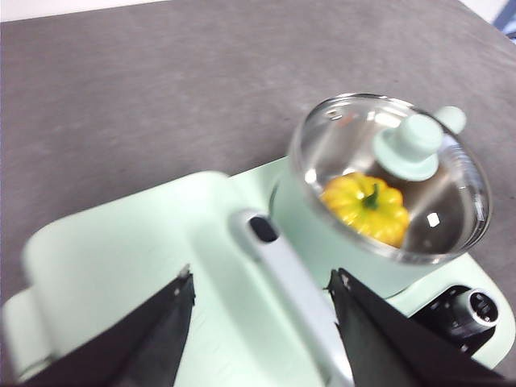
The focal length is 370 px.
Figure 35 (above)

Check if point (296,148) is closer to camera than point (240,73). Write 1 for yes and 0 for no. 1
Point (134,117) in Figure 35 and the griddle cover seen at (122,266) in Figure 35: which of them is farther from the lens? point (134,117) in Figure 35
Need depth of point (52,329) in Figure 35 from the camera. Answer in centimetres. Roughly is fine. 23 cm
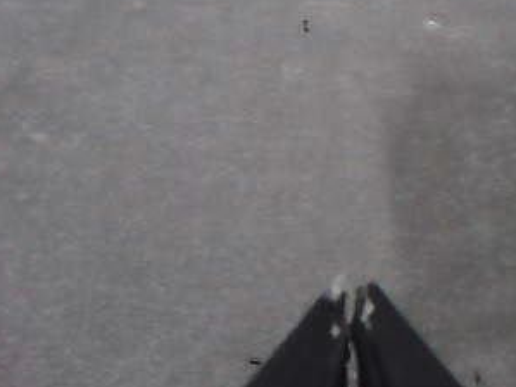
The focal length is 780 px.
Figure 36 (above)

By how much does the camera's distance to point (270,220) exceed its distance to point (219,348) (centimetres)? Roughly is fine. 5 cm
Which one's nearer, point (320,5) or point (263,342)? point (263,342)
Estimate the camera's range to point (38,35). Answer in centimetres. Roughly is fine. 44 cm
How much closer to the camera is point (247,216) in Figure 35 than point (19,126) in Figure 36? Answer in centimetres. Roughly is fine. 12 cm
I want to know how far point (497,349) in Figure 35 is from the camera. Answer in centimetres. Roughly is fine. 31 cm
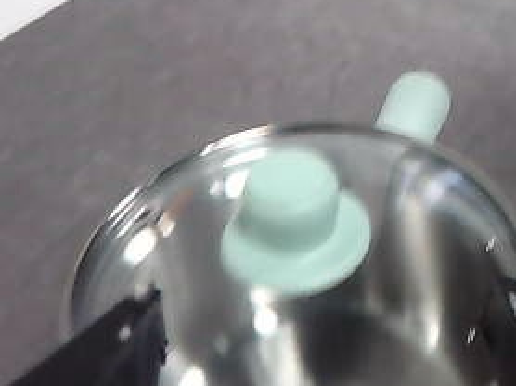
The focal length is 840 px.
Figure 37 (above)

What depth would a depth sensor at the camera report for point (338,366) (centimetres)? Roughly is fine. 36 cm
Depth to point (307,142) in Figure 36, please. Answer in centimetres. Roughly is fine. 36 cm
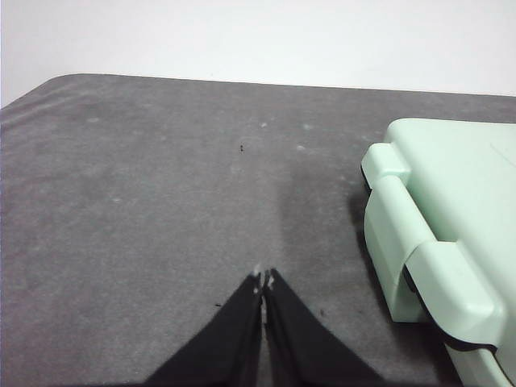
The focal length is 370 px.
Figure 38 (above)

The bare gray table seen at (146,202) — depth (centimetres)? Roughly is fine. 35 cm
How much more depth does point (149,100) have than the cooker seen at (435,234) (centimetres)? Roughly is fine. 35 cm
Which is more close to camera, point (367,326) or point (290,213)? point (367,326)
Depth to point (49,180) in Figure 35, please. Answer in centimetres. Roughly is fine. 38 cm
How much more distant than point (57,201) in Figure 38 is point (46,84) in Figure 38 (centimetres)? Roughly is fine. 27 cm
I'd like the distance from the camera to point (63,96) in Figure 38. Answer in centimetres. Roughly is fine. 57 cm
